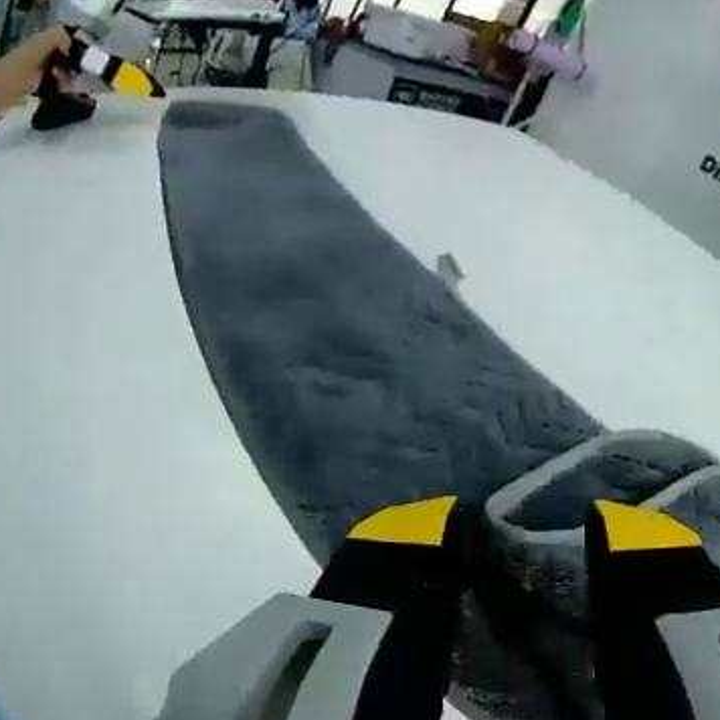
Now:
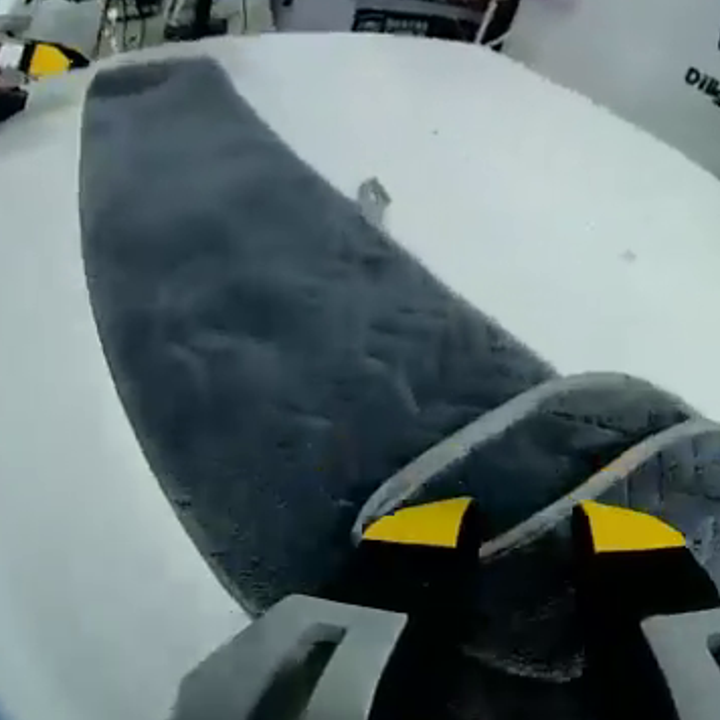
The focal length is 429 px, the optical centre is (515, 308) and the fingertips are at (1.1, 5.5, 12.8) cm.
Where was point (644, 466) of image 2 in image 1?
[683, 497]
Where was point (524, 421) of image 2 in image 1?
[590, 461]
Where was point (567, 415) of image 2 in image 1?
[623, 458]
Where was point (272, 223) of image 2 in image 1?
[355, 276]
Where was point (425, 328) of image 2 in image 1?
[504, 385]
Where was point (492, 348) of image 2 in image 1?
[557, 406]
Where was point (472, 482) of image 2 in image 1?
[559, 498]
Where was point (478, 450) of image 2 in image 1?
[557, 479]
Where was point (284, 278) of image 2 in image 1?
[372, 327]
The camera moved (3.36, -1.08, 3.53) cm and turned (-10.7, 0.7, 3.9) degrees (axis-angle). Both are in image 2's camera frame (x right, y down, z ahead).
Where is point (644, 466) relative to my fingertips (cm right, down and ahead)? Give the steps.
Same point in image 1: (683, 497)
Lens distortion: too large to triangulate
Depth ≈ 14.0 cm
Right of the camera ≈ 4.5 cm
Down from the camera ≈ 5.6 cm
From the fingertips = (right, down, depth) - fingertips = (4.5, 5.6, 14.0) - (1.1, 5.5, 12.8) = (3.4, 0.1, 1.2) cm
Between the fingers? maybe
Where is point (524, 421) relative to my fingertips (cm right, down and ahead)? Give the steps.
Same point in image 1: (590, 461)
Lens distortion: too large to triangulate
Depth ≈ 15.5 cm
Right of the camera = (x - centre x) × depth / focal length = (524 - 515) × 15.5 / 429 = 0.3 cm
Down from the camera = (y - centre y) × depth / focal length = (421 - 308) × 15.5 / 429 = 4.1 cm
From the fingertips = (right, down, depth) - fingertips = (0.3, 4.1, 15.5) - (1.1, 5.5, 12.8) = (-0.8, -1.4, 2.7) cm
Between the fingers? no
